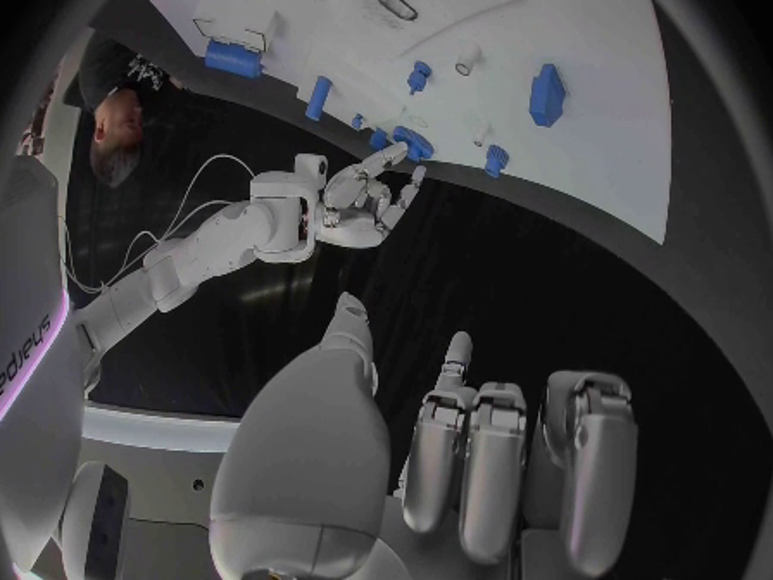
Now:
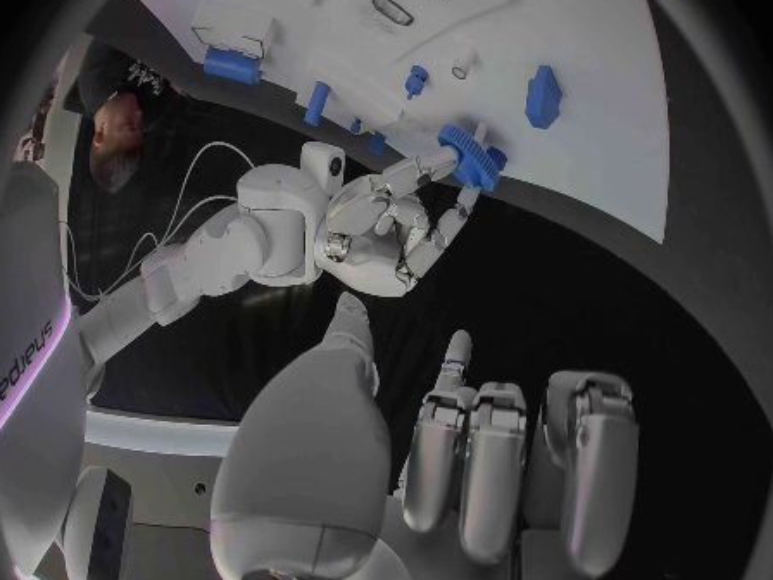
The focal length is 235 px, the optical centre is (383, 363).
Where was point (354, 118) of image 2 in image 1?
[355, 113]
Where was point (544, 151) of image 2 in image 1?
[546, 149]
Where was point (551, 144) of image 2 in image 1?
[553, 143]
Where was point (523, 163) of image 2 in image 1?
[526, 161]
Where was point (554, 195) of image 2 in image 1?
[555, 194]
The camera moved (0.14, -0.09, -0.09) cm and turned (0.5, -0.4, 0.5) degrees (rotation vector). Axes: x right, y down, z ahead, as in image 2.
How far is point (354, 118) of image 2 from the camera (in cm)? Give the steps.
Match in image 1: (355, 113)
Lens distortion: too large to triangulate
Depth: about 24.2 cm
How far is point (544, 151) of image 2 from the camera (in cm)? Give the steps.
Match in image 1: (546, 149)
Lens distortion: too large to triangulate
Depth: about 13.4 cm
